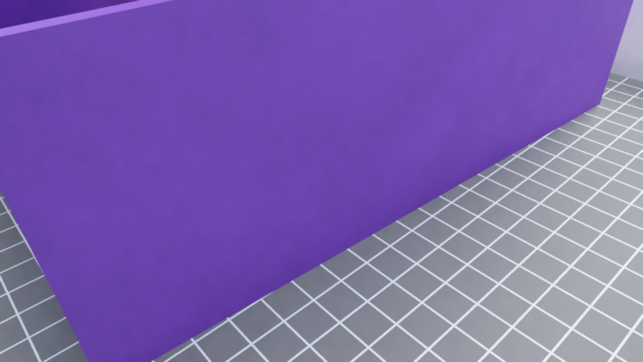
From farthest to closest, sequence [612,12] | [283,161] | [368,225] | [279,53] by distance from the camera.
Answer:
[612,12]
[368,225]
[283,161]
[279,53]

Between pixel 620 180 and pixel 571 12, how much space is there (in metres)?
0.17

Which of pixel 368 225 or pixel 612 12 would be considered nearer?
pixel 368 225

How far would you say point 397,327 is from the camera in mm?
339

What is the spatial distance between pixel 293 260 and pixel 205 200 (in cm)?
10.2

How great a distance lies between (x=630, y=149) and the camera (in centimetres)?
51.3

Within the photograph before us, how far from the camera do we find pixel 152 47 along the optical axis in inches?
9.12

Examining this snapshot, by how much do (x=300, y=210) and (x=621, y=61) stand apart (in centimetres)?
57.1

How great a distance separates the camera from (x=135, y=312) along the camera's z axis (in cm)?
29.7

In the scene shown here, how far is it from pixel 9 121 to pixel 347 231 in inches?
9.85

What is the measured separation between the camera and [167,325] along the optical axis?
1.045 feet

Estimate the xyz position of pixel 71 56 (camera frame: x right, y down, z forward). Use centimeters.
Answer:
(-10.8, -5.4, 21.2)

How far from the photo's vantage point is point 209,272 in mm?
320

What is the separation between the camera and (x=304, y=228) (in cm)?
36.0

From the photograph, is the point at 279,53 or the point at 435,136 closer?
the point at 279,53

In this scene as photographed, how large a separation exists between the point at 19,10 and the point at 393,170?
0.43 metres

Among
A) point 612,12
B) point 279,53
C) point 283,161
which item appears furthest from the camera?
point 612,12

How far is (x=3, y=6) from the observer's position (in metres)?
0.51

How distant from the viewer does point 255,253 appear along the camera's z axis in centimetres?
33.9

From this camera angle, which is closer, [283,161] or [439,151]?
[283,161]

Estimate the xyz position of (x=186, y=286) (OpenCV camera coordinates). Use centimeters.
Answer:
(-8.6, 6.7, 31.3)

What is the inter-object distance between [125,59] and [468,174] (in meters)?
0.34

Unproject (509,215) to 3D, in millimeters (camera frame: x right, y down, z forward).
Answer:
(166, 31, 432)
